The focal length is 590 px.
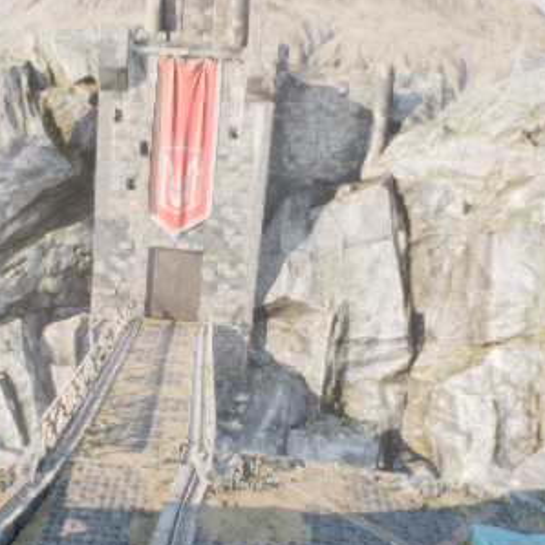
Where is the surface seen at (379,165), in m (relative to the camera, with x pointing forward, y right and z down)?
(34.62, 5.67, -5.76)

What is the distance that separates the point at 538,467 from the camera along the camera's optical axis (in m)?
16.4

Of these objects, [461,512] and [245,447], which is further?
[245,447]

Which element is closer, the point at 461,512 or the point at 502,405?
the point at 461,512

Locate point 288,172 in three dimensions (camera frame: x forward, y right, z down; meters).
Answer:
(35.03, 0.66, -5.59)

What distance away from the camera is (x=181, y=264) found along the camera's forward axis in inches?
1266

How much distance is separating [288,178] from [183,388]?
1758 centimetres

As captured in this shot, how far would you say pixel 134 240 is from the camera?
31.5 meters

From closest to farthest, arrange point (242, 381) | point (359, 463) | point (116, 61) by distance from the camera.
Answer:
1. point (359, 463)
2. point (116, 61)
3. point (242, 381)

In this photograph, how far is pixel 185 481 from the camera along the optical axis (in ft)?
45.2

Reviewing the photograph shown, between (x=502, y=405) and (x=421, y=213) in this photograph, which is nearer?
(x=502, y=405)

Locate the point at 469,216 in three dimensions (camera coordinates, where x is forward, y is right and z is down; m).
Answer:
(31.54, 9.56, -2.60)

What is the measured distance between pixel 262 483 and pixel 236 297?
18.8 meters

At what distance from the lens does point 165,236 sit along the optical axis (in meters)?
31.7

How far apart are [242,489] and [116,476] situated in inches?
126

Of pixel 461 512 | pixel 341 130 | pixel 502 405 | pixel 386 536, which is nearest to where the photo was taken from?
pixel 386 536

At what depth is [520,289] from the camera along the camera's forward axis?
26.9 meters

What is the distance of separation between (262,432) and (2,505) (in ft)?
61.5

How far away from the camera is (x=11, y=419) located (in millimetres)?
28829

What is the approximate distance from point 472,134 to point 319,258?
966 cm

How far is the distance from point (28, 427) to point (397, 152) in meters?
25.0

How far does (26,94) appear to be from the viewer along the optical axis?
31.6 meters

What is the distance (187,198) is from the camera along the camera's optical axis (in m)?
31.5
